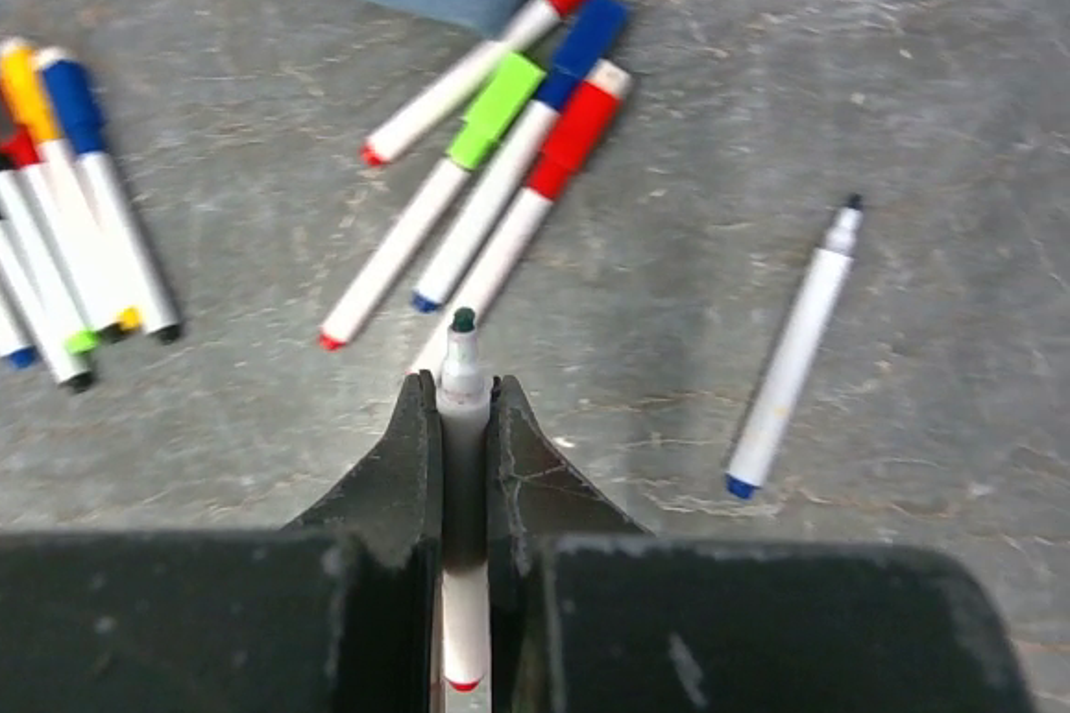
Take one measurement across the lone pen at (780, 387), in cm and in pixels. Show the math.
True span ≈ 8.6 cm
Edge pixels: (736, 495), (859, 196)
Span in the image = √((859 - 736)² + (495 - 196)²) = 323 px
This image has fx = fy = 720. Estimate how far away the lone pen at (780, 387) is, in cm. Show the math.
Depth = focal length · true span / span in the image = 720 · 8.6 / 323 = 19.2 cm
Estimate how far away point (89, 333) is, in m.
0.26
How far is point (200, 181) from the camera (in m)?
0.25
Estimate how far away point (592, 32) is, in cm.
19.8
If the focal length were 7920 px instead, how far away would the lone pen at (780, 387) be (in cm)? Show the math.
Depth = focal length · true span / span in the image = 7920 · 8.6 / 323 = 210.9 cm
